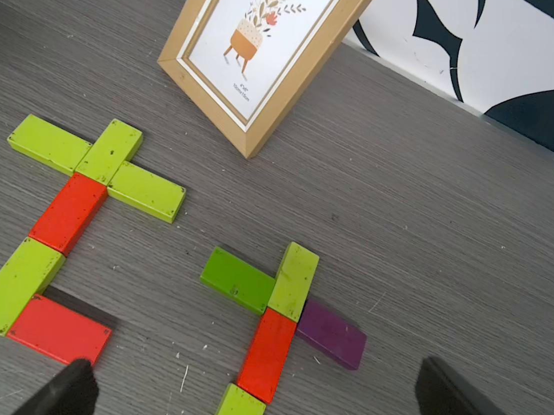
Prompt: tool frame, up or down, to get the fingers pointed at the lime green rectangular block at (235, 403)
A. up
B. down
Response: B

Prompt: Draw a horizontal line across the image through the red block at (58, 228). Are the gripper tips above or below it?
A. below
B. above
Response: A

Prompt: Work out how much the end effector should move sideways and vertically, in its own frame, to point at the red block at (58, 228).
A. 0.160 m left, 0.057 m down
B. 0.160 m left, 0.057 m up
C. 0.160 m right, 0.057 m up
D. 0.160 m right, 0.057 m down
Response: A

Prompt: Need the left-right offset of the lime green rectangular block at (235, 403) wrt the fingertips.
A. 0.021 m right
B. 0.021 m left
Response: B

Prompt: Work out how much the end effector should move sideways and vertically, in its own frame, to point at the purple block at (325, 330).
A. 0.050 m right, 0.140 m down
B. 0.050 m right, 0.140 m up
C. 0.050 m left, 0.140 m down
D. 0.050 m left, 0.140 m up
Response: A

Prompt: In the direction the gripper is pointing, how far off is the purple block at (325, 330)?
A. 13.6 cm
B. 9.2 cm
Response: A

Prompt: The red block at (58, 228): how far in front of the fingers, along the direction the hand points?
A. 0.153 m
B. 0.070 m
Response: A

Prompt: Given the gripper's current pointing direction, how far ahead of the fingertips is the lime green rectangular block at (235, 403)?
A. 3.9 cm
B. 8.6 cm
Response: B

